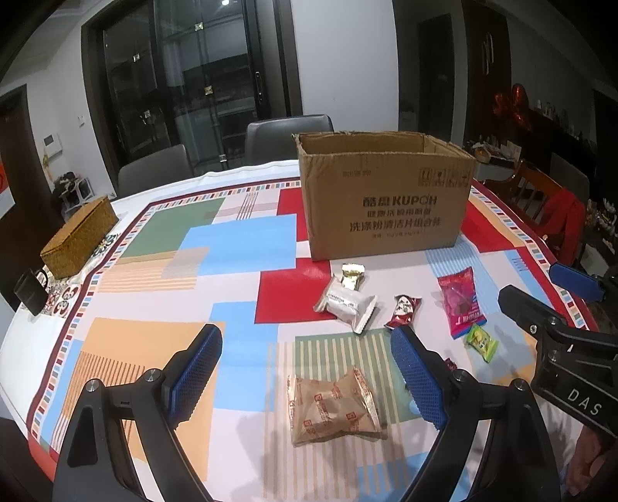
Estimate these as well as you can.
### What's the z-distance of the spot at pixel 440,327 from the camera? I need it in centimetres. Use a full sentence.
Measured from the camera, the spot at pixel 440,327 is 23.7 centimeters away.

### What's the range from the camera to the brown snack packet at 334,409? I need it in centimetres. Use a full sentence.
Seen from the camera, the brown snack packet at 334,409 lies at a depth of 16.0 centimeters.

### whats closer to the camera the open cardboard box at 386,201 or the spot at pixel 416,431
Use a full sentence.
When the open cardboard box at 386,201 and the spot at pixel 416,431 are compared by distance to the camera, the closer is the spot at pixel 416,431.

### Would you say the white packet at 344,301 is behind the spot at pixel 176,79, depth-wise, from the camera's view? Return a boolean.
false

### Can you see whether the spot at pixel 409,261 or the spot at pixel 356,75 is farther from the camera? Use a full sentence.
As for the spot at pixel 409,261 and the spot at pixel 356,75, the farther away is the spot at pixel 356,75.

### Tell me how far into the scene the spot at pixel 162,118 sits, measured from the camera. I need it in centimetres. Use a full sentence.
In camera coordinates, the spot at pixel 162,118 has a depth of 124.9 centimeters.

### Compute the norm of the vector from the open cardboard box at 386,201 to the brown snack packet at 334,409. I need it in centimetres. Use a full sentence.
The brown snack packet at 334,409 lies at a distance from the open cardboard box at 386,201 of about 23.3 centimeters.

### Given 170 centimeters, is the spot at pixel 291,86 nearer the camera than that? Return a boolean.
true

